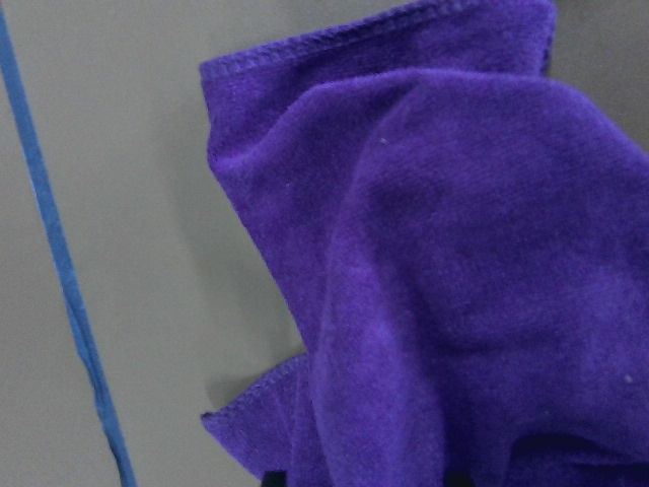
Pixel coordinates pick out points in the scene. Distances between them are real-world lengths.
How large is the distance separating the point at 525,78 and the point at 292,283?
0.10m

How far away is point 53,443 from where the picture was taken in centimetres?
22.9

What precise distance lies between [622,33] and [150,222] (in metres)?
0.17

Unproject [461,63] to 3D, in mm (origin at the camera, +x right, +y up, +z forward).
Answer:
(37, 49, 129)

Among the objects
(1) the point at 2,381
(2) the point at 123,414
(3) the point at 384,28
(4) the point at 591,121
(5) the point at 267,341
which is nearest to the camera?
(4) the point at 591,121

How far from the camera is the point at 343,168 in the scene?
0.14 meters

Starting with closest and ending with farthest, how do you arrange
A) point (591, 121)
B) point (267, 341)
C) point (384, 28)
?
point (591, 121)
point (384, 28)
point (267, 341)

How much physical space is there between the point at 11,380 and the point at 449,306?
22.1 centimetres

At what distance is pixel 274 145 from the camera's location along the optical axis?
149 millimetres

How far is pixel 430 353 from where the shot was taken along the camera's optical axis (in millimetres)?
130

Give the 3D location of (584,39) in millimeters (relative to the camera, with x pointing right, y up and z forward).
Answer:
(75, 59, 135)

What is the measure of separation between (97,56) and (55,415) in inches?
6.57

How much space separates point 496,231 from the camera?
0.12m

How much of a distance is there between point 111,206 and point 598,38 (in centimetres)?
18.3

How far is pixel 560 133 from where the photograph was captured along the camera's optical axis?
11.2cm

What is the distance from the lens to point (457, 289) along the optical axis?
0.12m

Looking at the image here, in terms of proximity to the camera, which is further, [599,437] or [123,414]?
[123,414]

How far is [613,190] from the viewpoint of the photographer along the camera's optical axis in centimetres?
11.4

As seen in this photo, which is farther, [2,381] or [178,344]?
[2,381]

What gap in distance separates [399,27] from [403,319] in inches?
3.31

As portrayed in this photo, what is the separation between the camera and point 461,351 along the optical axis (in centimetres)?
12.9

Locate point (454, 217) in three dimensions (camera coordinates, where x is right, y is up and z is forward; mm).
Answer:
(33, 6, 121)
